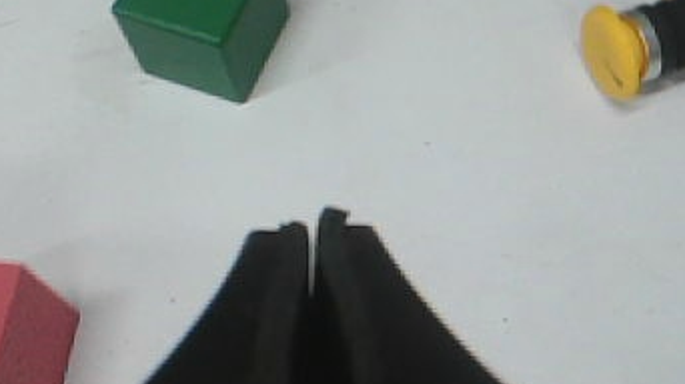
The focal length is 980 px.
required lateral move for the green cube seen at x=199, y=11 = left
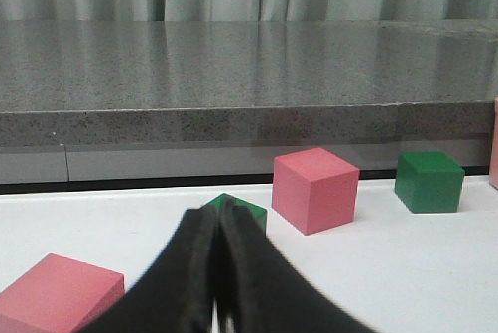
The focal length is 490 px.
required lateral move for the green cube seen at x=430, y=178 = right
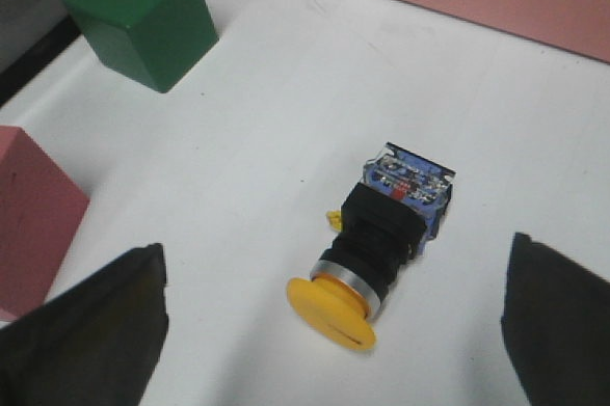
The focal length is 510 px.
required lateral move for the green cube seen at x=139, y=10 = left
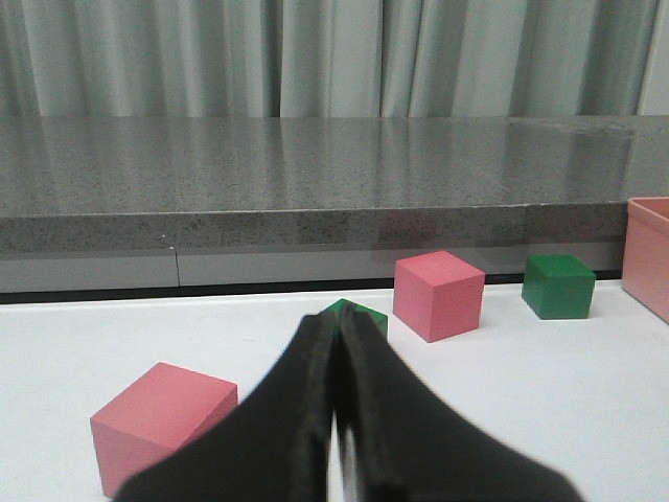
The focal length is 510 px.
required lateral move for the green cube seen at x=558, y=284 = right
